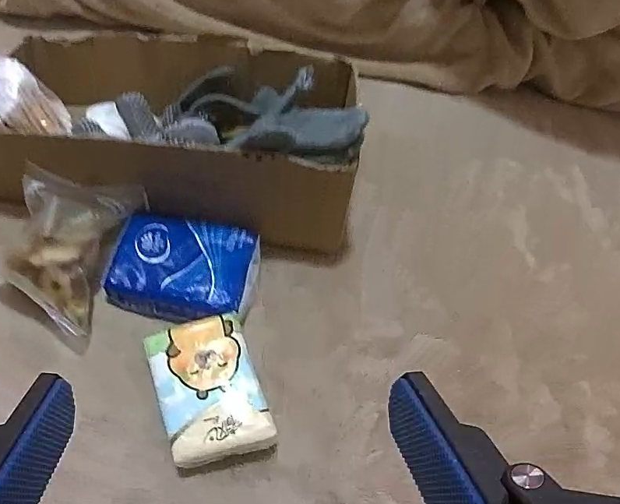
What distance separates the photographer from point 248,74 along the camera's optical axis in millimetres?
321

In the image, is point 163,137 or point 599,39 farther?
point 599,39

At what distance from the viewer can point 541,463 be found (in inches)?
8.50

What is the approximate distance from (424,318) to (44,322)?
211 mm

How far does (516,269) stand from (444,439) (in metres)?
0.232

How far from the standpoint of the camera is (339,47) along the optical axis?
438mm

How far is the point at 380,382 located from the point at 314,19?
0.337 m

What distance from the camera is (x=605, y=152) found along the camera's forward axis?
16.70 inches

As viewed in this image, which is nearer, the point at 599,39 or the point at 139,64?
the point at 139,64

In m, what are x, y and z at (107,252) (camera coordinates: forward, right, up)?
(0.250, -0.112, 0.000)

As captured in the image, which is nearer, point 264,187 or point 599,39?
point 264,187

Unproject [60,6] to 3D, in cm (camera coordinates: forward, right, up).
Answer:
(44.2, -27.5, 28.5)

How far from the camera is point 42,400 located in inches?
3.68

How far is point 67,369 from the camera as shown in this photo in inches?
8.58

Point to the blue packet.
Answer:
(182, 266)

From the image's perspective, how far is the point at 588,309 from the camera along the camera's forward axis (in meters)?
0.284

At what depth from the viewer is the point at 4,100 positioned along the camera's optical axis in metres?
0.235

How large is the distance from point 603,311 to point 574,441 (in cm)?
10.2
